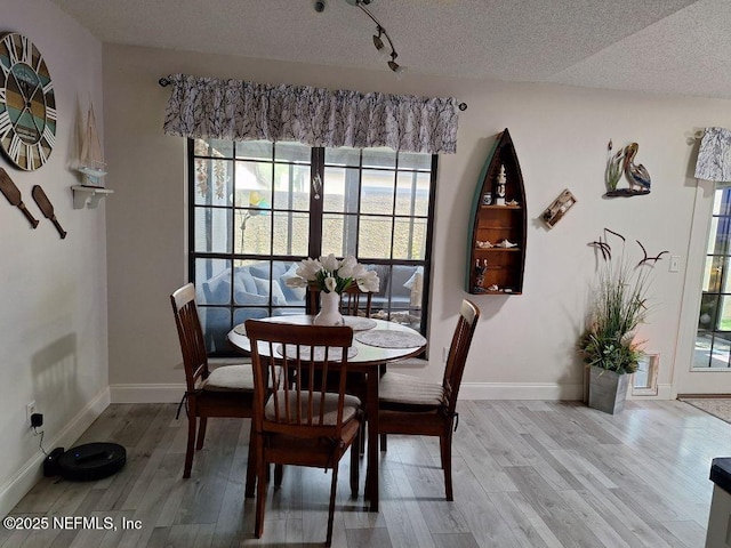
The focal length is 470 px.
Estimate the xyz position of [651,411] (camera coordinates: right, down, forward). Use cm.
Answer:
(217, 104, 357)

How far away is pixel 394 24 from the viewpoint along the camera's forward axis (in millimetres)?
2475

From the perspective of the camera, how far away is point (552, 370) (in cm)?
371

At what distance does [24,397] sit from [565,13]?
315 cm

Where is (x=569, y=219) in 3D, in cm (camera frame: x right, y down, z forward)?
(154, -41, 355)

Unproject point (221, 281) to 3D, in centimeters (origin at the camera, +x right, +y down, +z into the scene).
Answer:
(-104, 5, 338)

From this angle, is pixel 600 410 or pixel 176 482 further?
pixel 600 410

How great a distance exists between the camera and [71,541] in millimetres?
1905

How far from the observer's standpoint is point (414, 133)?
3.22 m

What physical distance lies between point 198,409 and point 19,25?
1925 millimetres

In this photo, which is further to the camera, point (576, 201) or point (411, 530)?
point (576, 201)

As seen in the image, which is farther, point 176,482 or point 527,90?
point 527,90

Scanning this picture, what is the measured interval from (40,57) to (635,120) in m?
3.81

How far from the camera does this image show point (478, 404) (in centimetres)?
355

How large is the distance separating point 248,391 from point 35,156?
1485 mm

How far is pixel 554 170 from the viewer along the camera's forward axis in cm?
349

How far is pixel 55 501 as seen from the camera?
7.07 ft

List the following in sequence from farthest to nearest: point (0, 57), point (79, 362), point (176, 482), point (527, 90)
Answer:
point (527, 90), point (79, 362), point (176, 482), point (0, 57)

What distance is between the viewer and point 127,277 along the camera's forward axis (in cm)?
320

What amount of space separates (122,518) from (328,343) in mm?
1257

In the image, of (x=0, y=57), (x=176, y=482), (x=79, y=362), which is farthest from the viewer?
(x=79, y=362)

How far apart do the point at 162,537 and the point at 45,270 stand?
1401 mm

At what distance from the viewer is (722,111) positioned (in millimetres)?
3631
